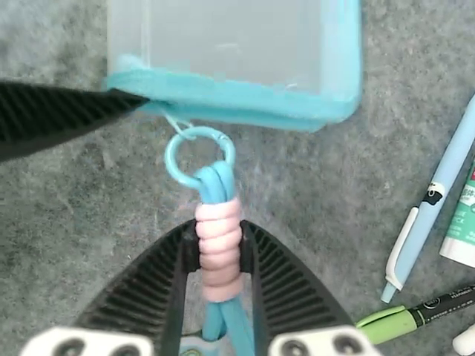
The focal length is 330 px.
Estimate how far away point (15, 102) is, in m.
0.100
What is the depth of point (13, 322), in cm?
19.1
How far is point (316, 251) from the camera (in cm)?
20.2
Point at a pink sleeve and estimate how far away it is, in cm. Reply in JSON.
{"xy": [219, 248], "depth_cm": 12.2}
